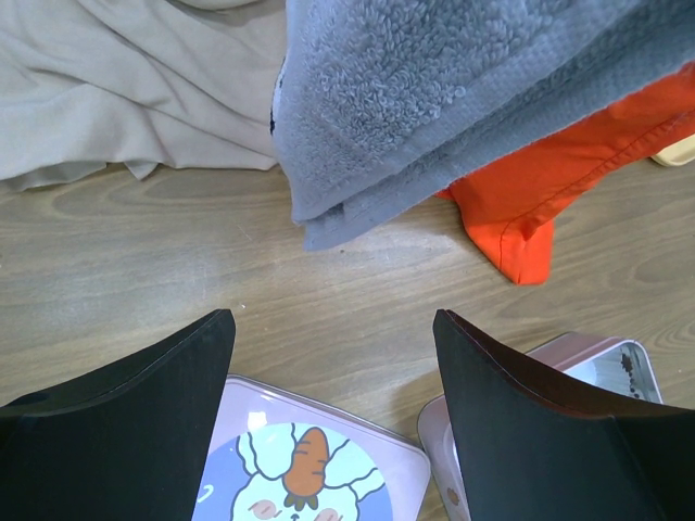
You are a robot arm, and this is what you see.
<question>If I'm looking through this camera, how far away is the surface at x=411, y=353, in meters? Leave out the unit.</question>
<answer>0.340</answer>
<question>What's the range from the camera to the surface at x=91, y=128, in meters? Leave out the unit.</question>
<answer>0.261</answer>
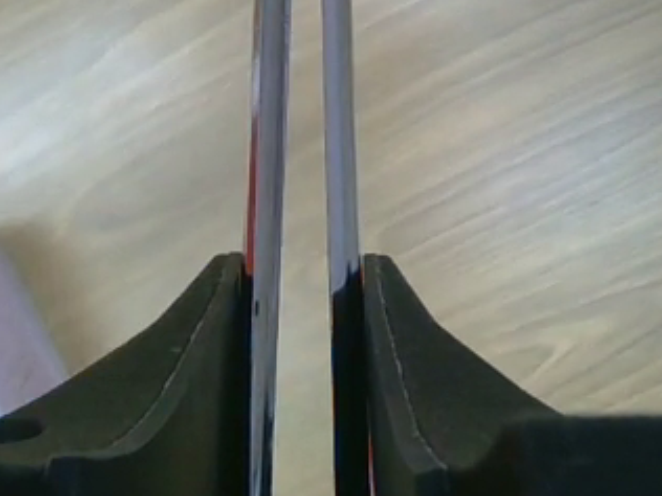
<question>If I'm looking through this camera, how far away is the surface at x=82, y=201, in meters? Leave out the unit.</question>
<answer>0.364</answer>
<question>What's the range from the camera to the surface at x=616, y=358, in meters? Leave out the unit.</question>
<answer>0.372</answer>
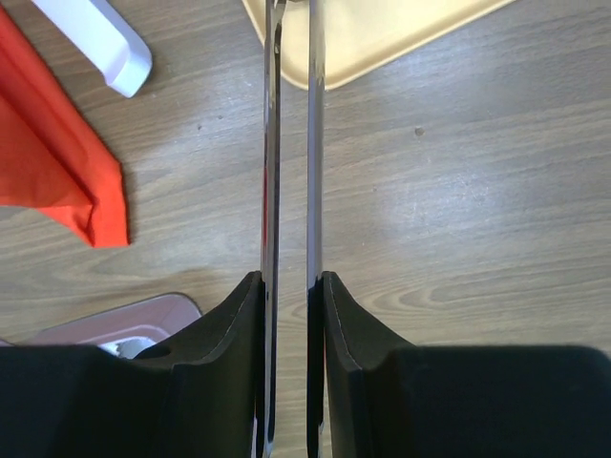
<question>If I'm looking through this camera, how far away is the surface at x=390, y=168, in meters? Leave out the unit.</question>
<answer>0.261</answer>
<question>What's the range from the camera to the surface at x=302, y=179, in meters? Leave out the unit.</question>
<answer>0.272</answer>
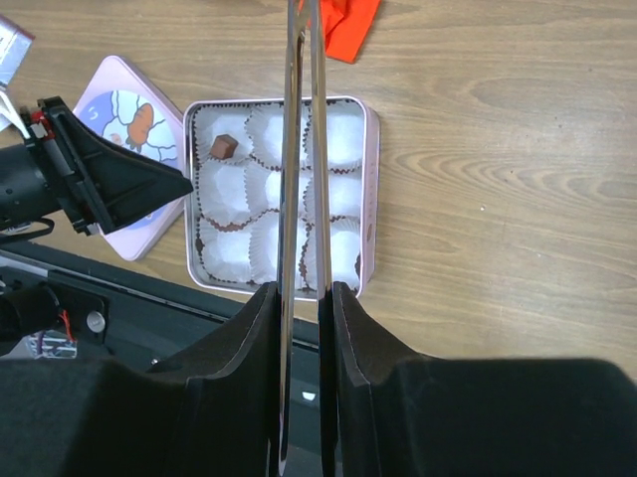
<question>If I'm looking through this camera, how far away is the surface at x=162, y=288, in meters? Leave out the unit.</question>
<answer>0.490</answer>
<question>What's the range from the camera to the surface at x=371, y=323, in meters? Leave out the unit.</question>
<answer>0.100</answer>
